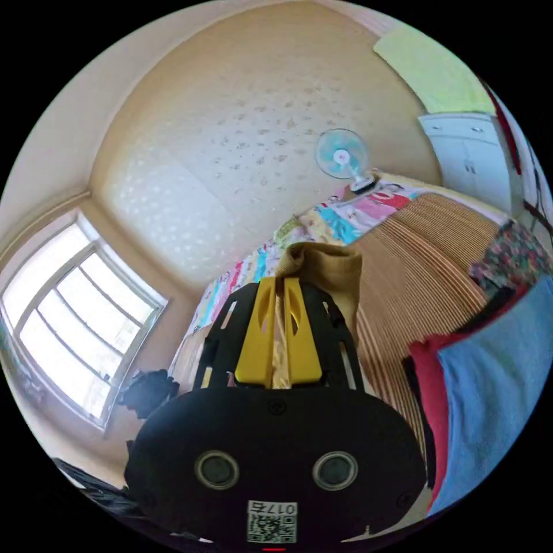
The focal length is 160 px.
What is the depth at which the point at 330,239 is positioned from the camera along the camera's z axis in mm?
919
